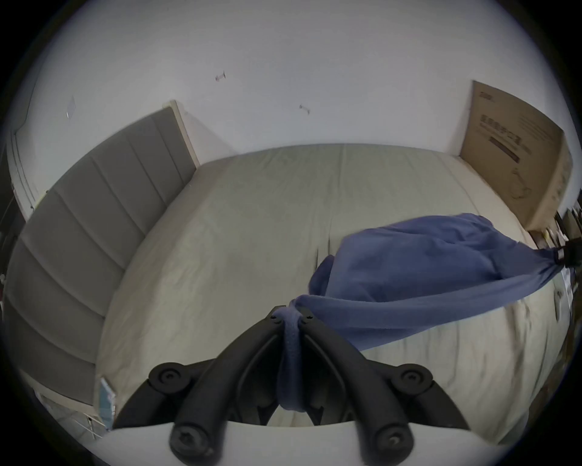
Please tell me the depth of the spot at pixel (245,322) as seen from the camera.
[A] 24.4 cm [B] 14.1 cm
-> A
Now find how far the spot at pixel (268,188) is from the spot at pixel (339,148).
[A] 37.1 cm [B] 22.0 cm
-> A
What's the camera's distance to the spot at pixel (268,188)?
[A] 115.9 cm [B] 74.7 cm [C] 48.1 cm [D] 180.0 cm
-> C
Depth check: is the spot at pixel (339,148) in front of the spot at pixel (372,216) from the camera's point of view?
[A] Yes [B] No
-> B
